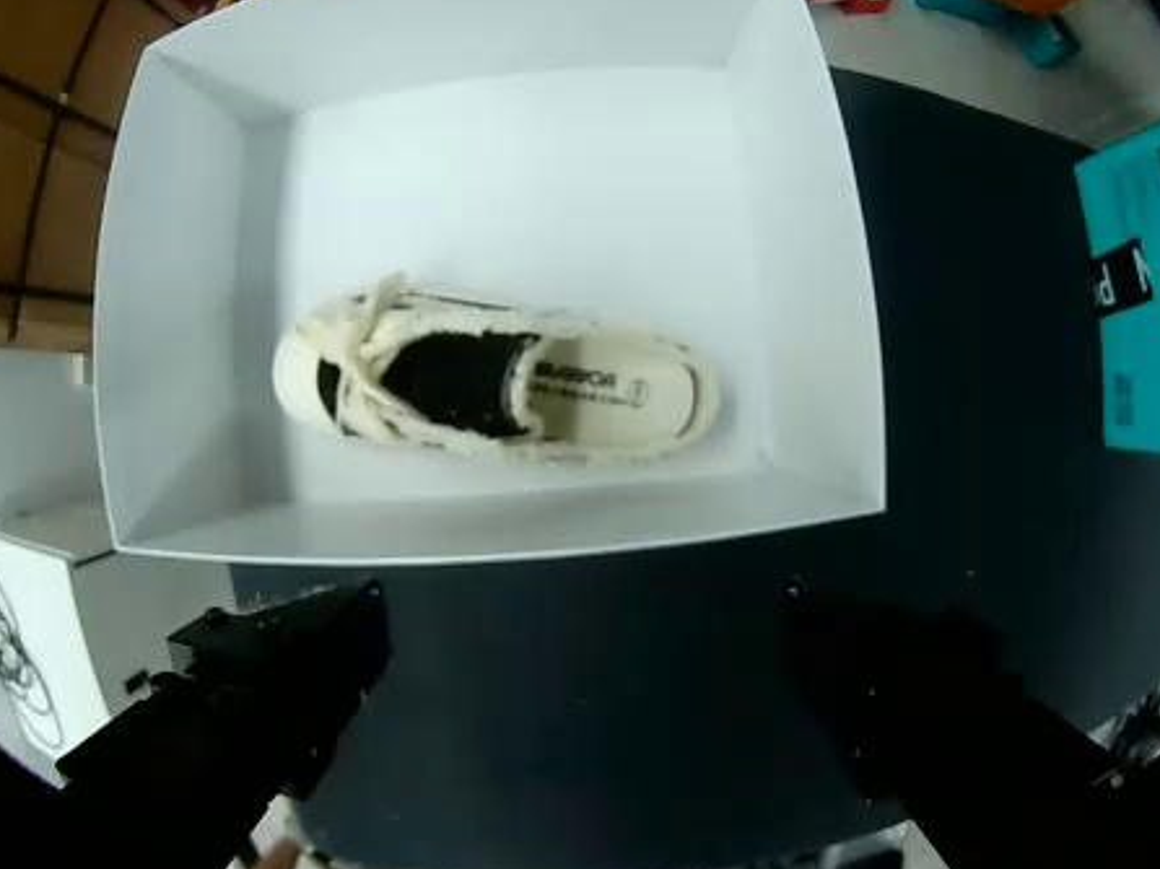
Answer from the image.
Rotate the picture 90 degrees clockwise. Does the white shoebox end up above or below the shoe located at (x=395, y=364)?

below

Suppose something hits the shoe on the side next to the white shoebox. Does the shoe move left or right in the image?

left

